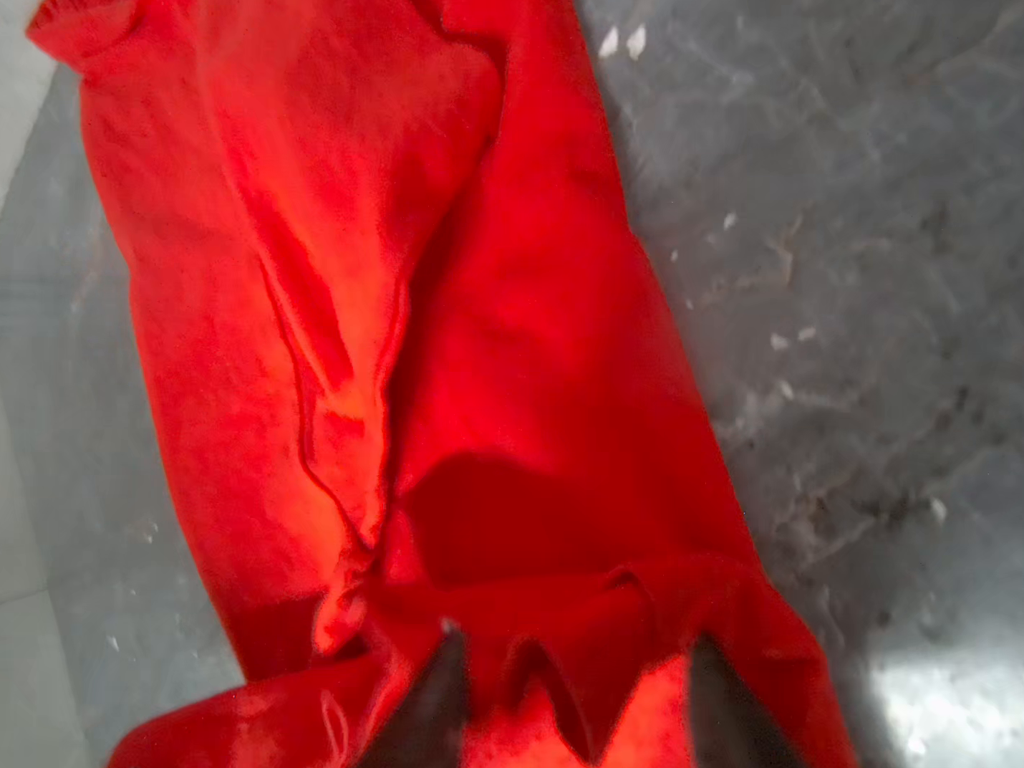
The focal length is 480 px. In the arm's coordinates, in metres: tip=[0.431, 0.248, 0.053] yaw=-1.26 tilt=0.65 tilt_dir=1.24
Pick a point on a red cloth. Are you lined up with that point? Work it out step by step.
Red cloth: at (435, 426)
Going straight down, the gripper lands at: (654, 567)
Gap right in the image ~ -0.065 m
Gap up in the image ~ 0.032 m
Image right, in the arm's axes = (cos(yaw), sin(yaw)) = (cos(-1.26), sin(-1.26)) = (0.306, -0.952)
Image up, in the arm's axes = (-sin(yaw), cos(yaw)) = (0.952, 0.306)
Move = gap right * image right + gap up * image up = -0.065 * (0.306, -0.952) + 0.032 * (0.952, 0.306) = (0.011, 0.072) m
Goal = tip + move = (0.431, 0.248) + (0.011, 0.072) = (0.442, 0.320) m
Distance to move = sqrt(0.011**2 + 0.072**2) = 0.073 m
Lined up (within 0.02 m)? 0.073 >= 0.02, so no
